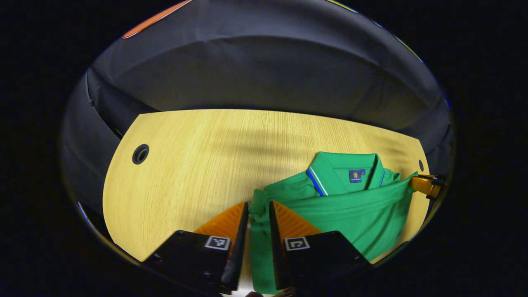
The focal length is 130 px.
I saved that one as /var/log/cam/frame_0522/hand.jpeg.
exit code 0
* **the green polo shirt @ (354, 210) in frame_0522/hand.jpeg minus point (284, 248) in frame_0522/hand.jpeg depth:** 0.089 m
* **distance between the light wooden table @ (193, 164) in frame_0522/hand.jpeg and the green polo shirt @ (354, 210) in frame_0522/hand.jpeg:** 0.272 m
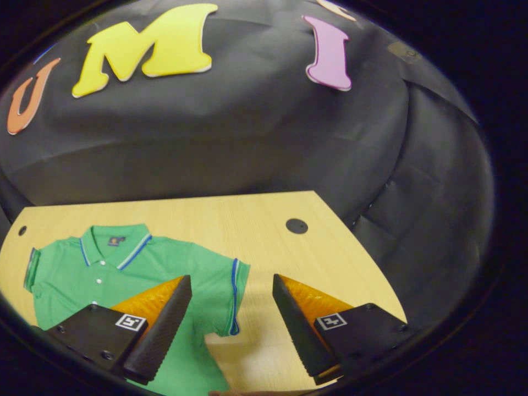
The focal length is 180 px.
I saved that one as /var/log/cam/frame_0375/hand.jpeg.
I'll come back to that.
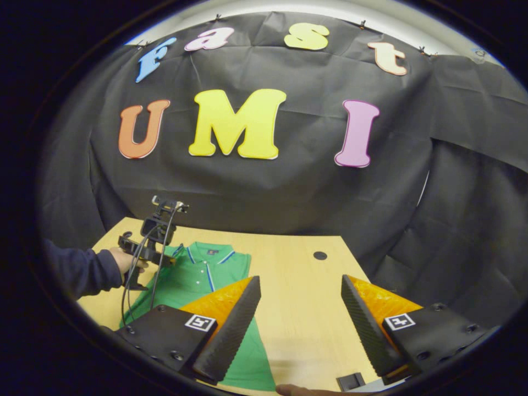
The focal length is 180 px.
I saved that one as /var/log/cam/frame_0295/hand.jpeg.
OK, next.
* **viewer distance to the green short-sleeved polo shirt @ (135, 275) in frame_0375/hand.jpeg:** 0.215 m
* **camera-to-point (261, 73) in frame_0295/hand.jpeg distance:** 0.560 m
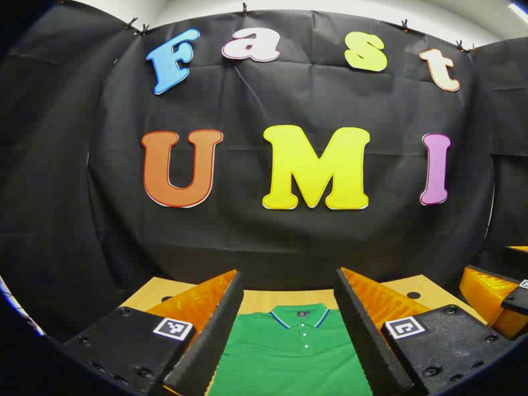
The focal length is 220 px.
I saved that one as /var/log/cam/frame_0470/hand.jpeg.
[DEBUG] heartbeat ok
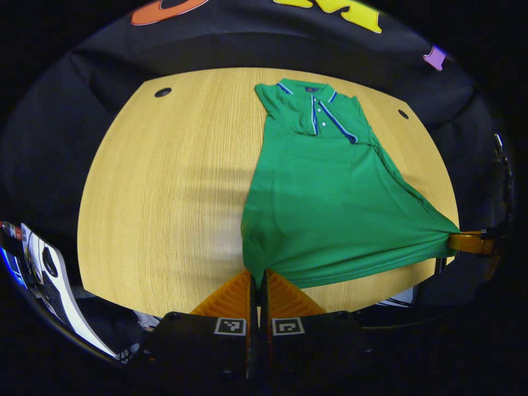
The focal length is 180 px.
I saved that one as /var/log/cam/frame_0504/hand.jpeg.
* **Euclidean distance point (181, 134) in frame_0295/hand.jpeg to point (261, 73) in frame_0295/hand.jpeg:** 0.441 m
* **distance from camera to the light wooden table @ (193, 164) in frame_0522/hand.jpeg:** 0.203 m
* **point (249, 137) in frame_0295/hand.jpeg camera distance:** 0.650 m
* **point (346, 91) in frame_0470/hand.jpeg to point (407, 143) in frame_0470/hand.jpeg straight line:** 0.301 m
